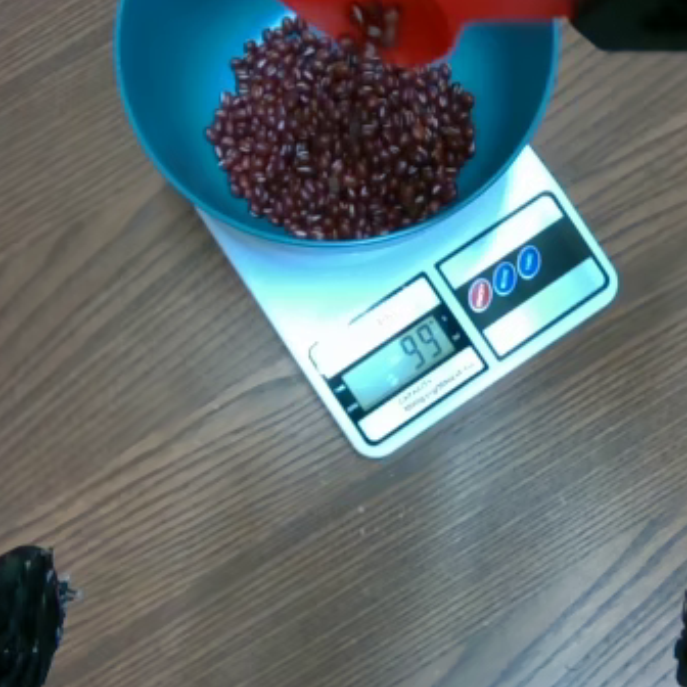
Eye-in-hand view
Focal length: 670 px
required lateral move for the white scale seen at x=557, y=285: right
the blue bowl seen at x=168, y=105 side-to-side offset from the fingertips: left: 90 millimeters
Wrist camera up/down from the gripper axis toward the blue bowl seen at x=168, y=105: up
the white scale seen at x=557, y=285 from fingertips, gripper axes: right: 83 millimeters, down: 40 millimeters, forward: 231 millimeters
